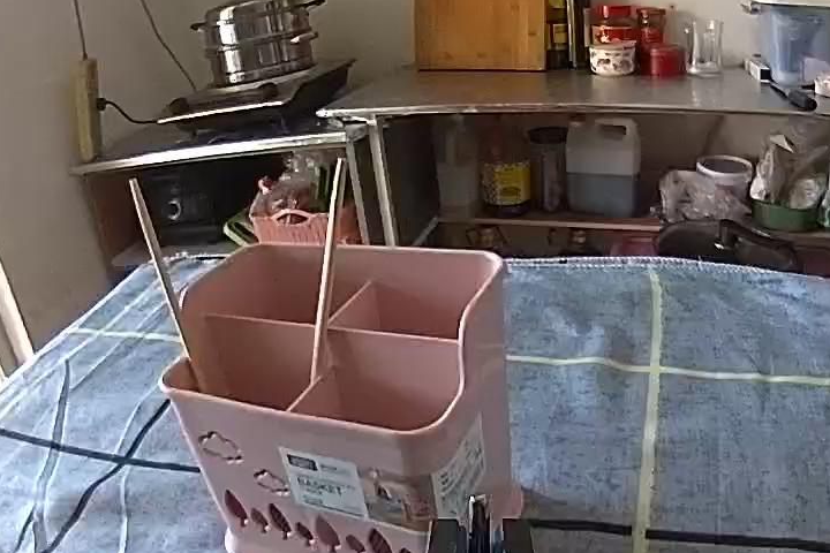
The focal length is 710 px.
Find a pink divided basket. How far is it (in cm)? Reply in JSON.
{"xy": [331, 477], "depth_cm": 29.0}
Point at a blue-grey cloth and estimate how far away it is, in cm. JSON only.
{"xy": [778, 529], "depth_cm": 32.9}
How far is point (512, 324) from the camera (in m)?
0.531
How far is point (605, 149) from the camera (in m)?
1.461
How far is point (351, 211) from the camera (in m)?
1.348
